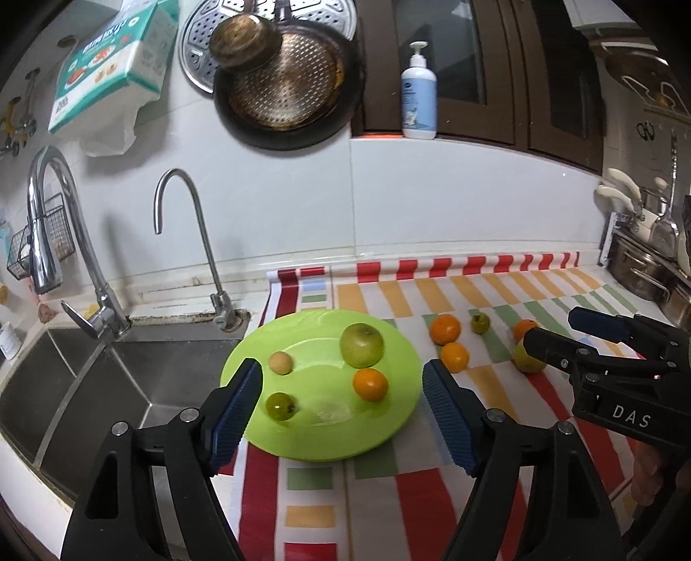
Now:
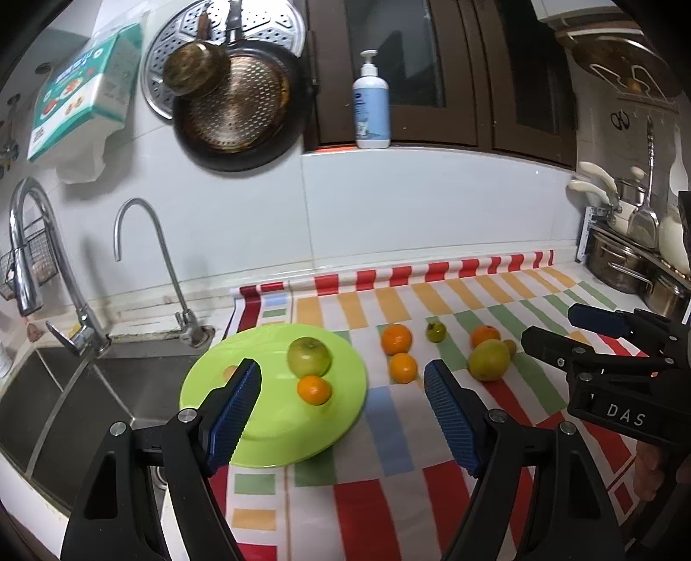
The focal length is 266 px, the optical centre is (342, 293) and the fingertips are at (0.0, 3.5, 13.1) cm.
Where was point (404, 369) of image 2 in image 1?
[457, 359]
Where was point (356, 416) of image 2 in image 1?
[414, 405]
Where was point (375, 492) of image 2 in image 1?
[435, 481]
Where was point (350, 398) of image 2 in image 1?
[405, 387]
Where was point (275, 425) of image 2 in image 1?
[325, 416]
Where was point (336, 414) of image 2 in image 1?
[390, 405]
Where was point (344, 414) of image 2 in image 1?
[401, 404]
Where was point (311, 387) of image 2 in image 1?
[367, 375]
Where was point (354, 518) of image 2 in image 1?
[415, 508]
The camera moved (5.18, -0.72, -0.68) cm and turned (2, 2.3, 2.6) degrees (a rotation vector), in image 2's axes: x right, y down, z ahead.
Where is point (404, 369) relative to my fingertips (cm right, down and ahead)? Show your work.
Same point in image 1: (457, 359)
Lens distortion: too large to triangulate
Depth by eye: about 27.9 cm
Right of the camera: about 6.9 cm
Down from the camera: about 8.5 cm
From the fingertips = (right, down, depth) - fingertips = (6.9, 8.5, 27.9) - (0.0, 3.5, 13.1) = (6.9, 5.0, 14.8) cm
Is that point where the fingertips would close? no
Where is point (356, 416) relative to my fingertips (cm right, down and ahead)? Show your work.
Same point in image 1: (414, 405)
Lens distortion: too large to triangulate
Depth by eye: about 23.5 cm
Right of the camera: about 1.3 cm
Down from the camera: about 11.8 cm
From the fingertips = (right, down, depth) - fingertips = (1.3, 11.8, 23.5) - (0.0, 3.5, 13.1) = (1.3, 8.3, 10.4) cm
Is that point where the fingertips would close? no
